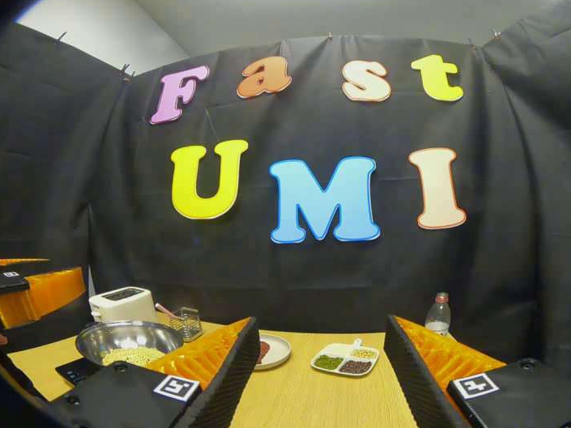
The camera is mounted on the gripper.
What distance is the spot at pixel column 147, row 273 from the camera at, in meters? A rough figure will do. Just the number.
0.97
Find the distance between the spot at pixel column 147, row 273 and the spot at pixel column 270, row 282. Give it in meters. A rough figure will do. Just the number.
0.55
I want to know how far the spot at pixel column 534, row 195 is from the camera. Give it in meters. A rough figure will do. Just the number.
0.56
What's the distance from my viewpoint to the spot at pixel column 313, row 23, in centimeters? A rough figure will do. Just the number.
182
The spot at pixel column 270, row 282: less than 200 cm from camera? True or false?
true
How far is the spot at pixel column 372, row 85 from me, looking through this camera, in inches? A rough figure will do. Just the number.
34
